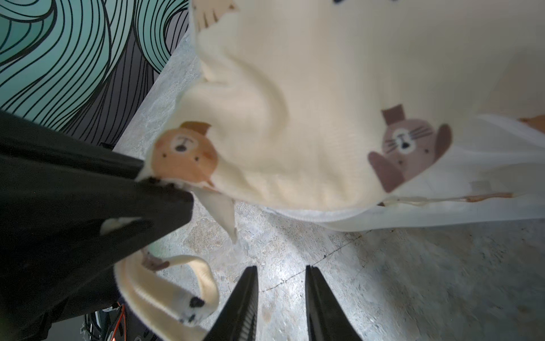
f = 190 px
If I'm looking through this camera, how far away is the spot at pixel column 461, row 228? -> Its depth is about 0.130 m.
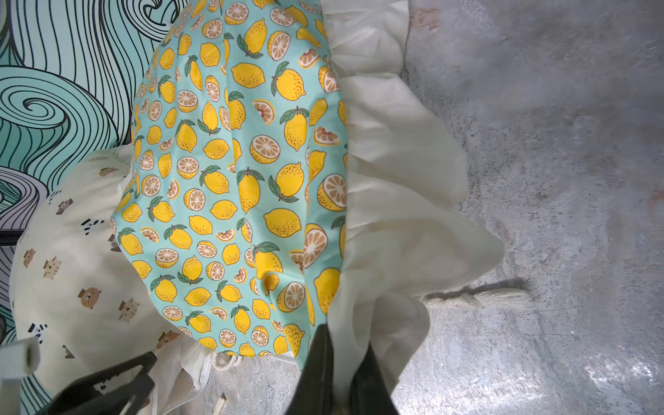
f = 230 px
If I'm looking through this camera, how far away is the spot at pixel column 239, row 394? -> Its depth is about 0.315 m.
